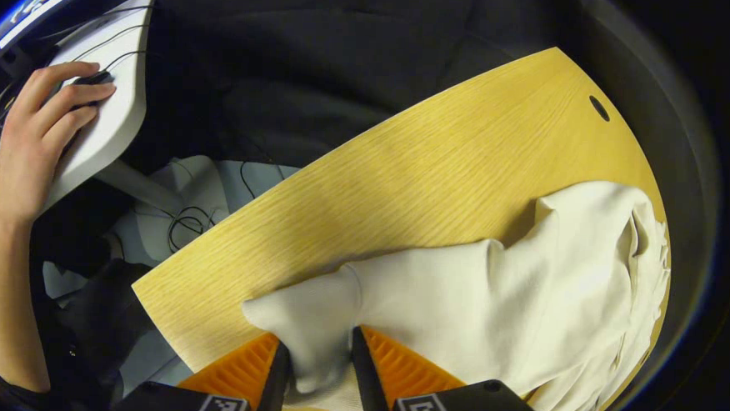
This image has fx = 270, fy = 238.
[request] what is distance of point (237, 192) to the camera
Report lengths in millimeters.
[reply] 824 mm
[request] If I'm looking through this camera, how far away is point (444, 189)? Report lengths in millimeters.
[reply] 182 mm
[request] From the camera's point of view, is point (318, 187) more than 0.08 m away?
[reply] yes
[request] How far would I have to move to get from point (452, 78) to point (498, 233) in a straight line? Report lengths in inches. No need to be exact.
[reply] 28 in
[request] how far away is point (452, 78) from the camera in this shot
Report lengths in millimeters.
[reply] 688 mm
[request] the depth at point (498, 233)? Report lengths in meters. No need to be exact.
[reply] 0.18 m
